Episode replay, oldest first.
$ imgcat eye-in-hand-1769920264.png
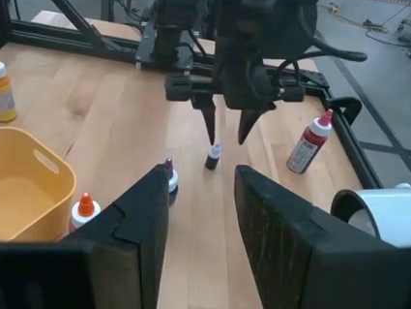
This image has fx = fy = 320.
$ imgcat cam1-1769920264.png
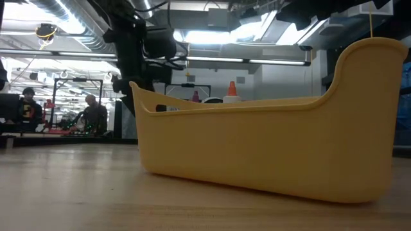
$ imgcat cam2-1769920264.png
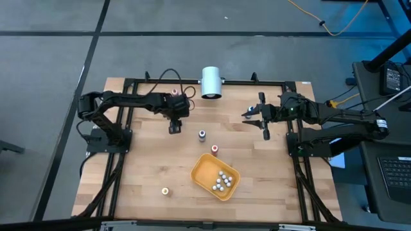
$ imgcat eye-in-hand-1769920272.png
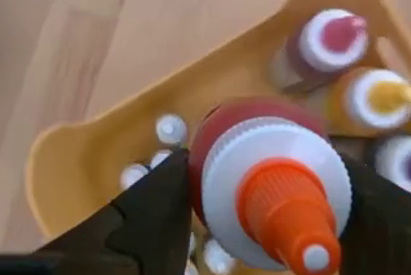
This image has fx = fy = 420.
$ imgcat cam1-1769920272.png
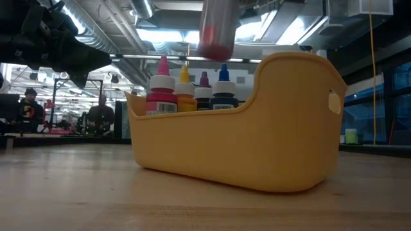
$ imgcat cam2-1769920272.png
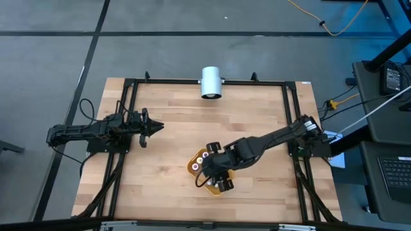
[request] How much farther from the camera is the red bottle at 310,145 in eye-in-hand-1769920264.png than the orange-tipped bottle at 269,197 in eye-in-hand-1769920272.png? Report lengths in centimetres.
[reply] 41.9
